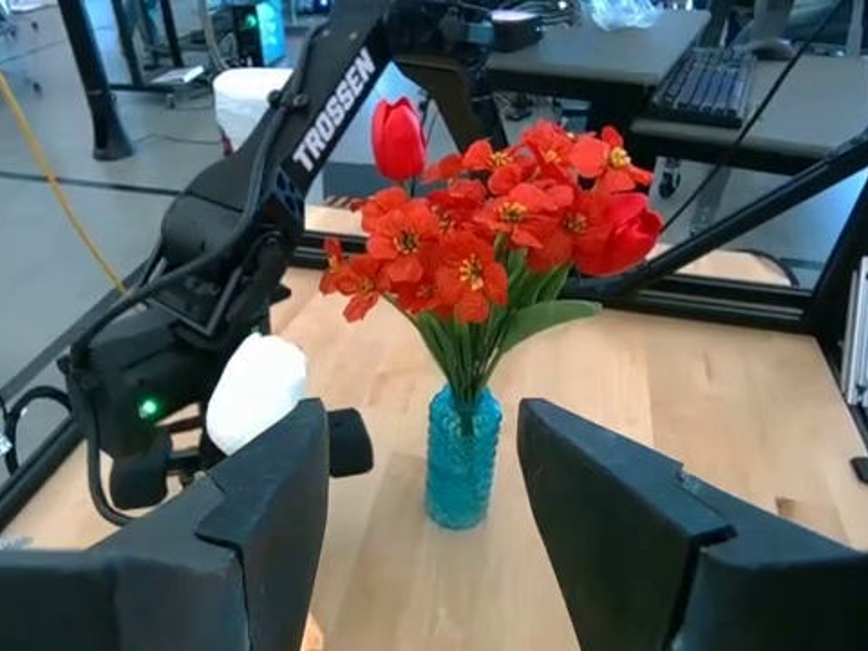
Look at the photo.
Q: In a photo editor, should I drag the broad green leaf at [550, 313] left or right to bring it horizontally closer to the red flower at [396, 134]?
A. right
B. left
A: B
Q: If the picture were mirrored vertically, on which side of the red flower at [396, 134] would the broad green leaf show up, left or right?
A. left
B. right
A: B
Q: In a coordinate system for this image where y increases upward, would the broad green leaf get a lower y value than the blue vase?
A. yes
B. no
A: B
